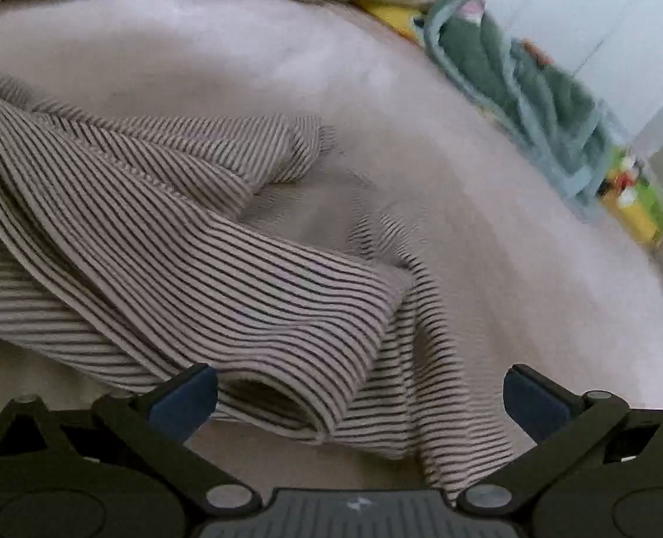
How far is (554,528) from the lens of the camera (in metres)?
0.04

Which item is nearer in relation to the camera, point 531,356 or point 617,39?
point 531,356

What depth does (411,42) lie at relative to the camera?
83.3 cm

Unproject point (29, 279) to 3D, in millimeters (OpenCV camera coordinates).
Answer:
(-99, 3, 120)

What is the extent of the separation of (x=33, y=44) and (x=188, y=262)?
244 mm

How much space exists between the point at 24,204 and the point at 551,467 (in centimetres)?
16.7

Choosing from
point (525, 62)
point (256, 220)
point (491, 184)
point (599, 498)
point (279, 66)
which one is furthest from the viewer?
point (525, 62)

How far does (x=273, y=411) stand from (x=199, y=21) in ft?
1.33

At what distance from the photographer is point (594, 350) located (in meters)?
0.36

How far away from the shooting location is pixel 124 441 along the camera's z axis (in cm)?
6.7

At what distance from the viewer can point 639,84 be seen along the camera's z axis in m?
1.44

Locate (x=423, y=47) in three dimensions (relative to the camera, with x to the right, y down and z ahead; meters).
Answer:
(0.185, -0.462, 0.824)

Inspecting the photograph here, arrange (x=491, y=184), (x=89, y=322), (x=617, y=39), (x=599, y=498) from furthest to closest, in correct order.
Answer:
(x=617, y=39)
(x=491, y=184)
(x=89, y=322)
(x=599, y=498)

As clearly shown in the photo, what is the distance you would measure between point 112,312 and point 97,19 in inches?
12.23

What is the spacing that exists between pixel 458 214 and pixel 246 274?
0.898ft

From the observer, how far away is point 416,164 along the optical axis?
0.41 metres

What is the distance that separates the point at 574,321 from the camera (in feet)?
1.23

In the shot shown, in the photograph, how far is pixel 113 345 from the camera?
0.416 ft

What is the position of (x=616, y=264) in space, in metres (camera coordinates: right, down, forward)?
(0.456, -0.006, 0.605)

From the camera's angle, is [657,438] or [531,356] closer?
[657,438]

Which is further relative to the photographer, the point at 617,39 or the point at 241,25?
the point at 617,39

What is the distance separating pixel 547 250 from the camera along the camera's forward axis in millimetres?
455

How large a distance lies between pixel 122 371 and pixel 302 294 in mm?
68
